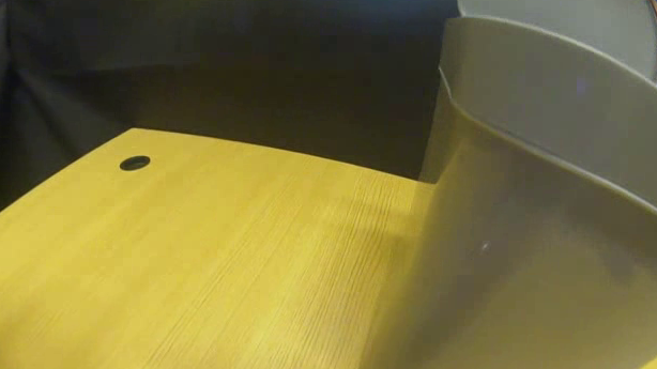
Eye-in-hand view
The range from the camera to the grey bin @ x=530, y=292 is 0.124 m.
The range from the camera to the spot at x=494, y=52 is 0.100 m.
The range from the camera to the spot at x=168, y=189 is 0.444 m.
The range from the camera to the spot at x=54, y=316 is 0.229 m.
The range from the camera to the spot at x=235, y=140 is 0.592 m.
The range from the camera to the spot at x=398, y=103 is 0.466 m.
